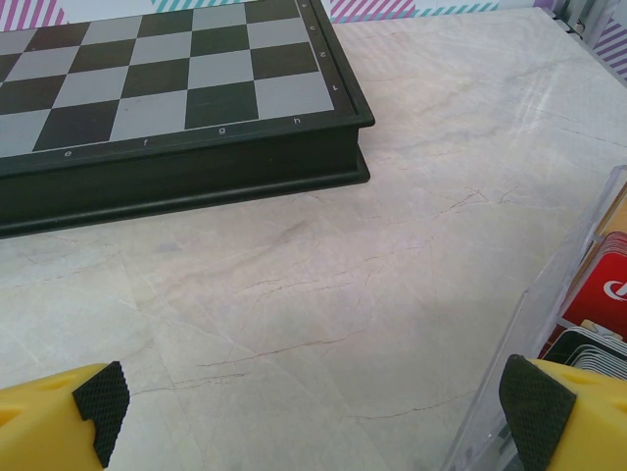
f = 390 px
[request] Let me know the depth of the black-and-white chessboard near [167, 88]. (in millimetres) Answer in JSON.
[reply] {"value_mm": 231}
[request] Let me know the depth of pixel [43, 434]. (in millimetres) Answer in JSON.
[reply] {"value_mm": 67}
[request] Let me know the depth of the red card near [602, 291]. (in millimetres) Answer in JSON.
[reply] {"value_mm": 123}
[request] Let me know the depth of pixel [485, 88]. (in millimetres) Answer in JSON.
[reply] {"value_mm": 287}
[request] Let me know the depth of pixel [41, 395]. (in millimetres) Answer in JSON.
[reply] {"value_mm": 73}
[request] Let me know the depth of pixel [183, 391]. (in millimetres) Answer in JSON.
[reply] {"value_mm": 159}
